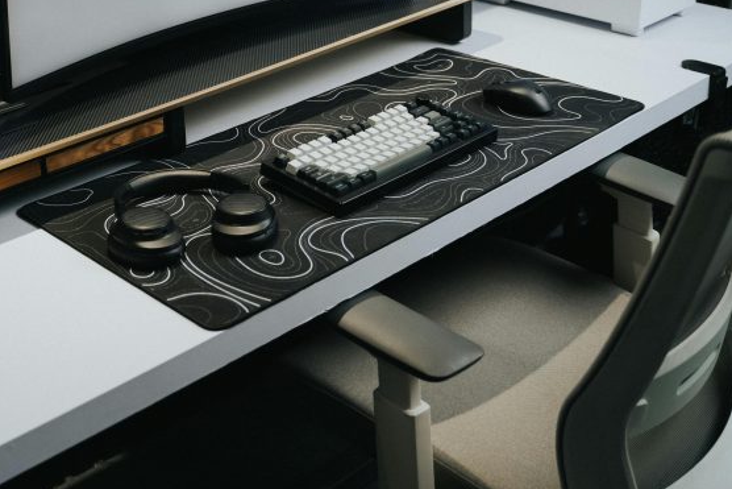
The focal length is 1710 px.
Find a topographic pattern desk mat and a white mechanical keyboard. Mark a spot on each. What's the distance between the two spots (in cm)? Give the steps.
Topographic pattern desk mat: pixel (303, 222), depth ≈ 225.8 cm
White mechanical keyboard: pixel (378, 153), depth ≈ 236.3 cm
Difference in the image plane ≈ 14.0 cm
Depth difference = 236.3 - 225.8 = 10.5 cm
Distance = √(difference in the image plane² + depth difference²) = √(14.0² + 10.5²) = 17.5 cm
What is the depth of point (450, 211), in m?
2.263
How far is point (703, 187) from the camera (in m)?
1.700
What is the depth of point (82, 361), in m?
2.025
